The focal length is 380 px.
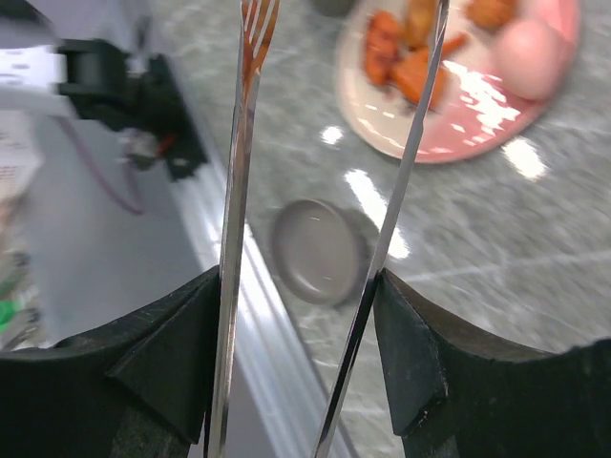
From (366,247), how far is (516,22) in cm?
23.9

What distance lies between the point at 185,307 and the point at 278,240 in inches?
12.43

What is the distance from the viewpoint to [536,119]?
31.4cm

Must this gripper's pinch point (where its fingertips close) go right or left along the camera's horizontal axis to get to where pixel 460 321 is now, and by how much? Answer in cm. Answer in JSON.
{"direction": "right", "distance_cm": 4.1}

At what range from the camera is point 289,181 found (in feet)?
1.43

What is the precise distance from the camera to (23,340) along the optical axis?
695 mm

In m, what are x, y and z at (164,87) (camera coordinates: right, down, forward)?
(-0.213, -0.201, 0.538)

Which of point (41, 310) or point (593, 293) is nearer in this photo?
point (593, 293)

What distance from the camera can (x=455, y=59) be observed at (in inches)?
13.46

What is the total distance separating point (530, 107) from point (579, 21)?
7.9 cm

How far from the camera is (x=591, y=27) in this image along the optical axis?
11.76 inches

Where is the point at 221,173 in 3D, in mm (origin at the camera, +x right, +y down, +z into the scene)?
(-119, -70, 491)

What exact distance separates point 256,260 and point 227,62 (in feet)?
0.88

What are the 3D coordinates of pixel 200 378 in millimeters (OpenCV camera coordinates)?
(-33, 45, 111)

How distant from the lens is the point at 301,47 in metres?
0.44

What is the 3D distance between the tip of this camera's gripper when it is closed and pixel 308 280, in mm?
266

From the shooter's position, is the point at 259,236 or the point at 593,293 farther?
the point at 259,236

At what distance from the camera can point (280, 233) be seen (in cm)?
41.2

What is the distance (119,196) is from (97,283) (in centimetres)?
15.2

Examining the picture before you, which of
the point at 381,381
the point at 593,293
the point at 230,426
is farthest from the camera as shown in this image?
the point at 230,426

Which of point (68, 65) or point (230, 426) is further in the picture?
point (230, 426)

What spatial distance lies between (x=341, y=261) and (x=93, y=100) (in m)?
0.33

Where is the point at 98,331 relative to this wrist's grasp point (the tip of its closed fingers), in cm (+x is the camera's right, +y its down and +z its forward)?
(-4.3, 0.5, -6.6)

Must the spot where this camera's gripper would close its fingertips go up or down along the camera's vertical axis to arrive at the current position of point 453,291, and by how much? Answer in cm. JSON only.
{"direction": "down", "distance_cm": 4.0}

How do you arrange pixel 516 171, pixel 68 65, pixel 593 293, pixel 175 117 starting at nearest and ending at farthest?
pixel 593 293
pixel 516 171
pixel 68 65
pixel 175 117

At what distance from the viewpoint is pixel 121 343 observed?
72 mm

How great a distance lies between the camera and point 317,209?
38.7 centimetres
